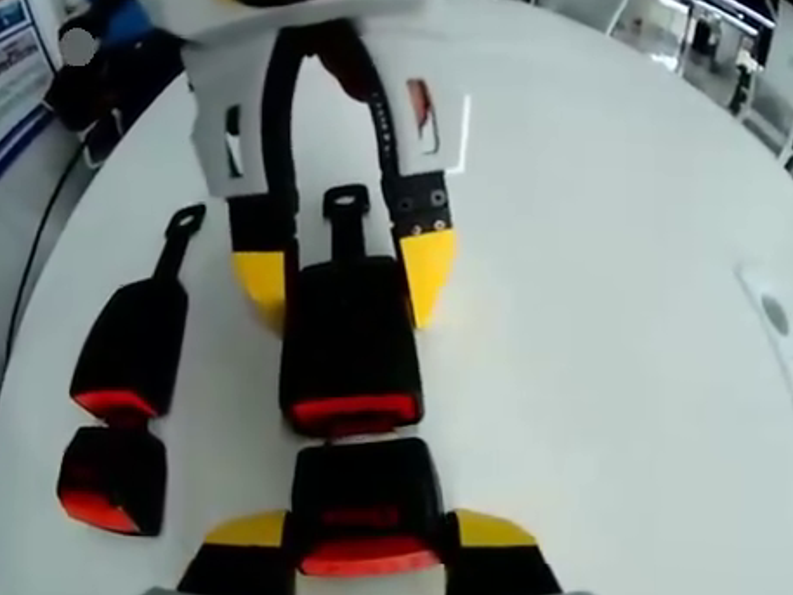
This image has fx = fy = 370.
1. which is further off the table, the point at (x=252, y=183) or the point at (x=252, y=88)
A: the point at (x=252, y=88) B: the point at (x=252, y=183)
A
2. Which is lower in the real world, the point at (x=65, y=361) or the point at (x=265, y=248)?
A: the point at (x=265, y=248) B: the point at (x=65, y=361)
B
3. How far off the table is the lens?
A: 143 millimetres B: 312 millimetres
A
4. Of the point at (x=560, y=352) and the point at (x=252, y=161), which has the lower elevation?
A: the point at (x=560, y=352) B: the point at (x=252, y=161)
A
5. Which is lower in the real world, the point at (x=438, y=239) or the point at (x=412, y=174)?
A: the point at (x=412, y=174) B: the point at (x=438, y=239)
B
